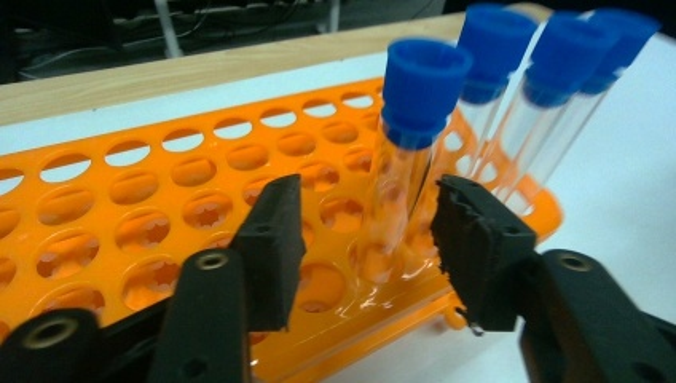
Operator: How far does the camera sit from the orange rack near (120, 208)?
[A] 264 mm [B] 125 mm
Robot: B
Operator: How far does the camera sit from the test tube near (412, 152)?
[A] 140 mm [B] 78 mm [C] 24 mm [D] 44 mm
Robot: B
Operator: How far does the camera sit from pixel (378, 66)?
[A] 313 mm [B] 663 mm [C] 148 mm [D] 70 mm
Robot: A
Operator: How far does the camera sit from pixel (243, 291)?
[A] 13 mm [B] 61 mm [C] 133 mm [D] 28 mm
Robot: B
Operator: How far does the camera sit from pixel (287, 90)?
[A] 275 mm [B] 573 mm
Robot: A
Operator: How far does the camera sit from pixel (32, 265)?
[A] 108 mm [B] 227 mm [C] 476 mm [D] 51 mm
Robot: A
